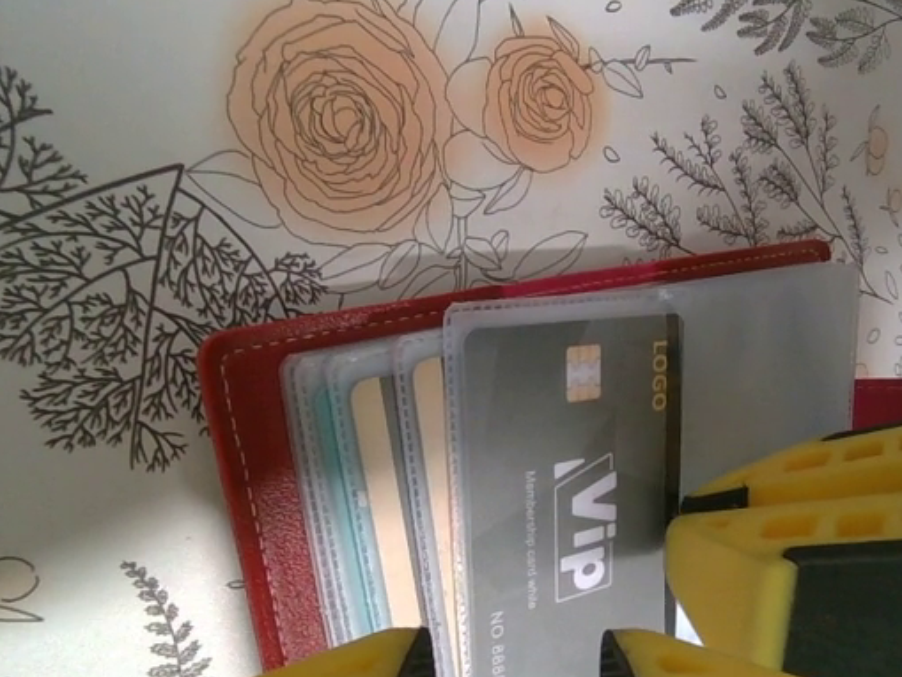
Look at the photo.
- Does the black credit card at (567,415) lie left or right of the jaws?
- Right
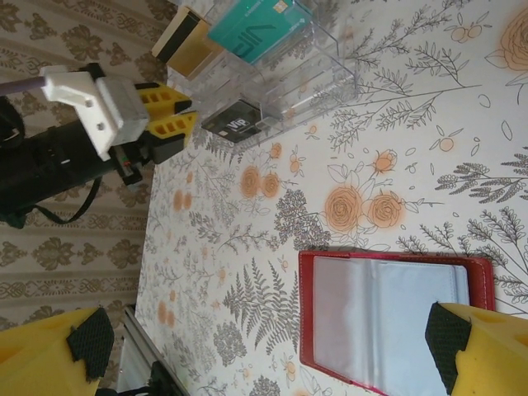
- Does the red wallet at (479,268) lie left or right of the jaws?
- Right
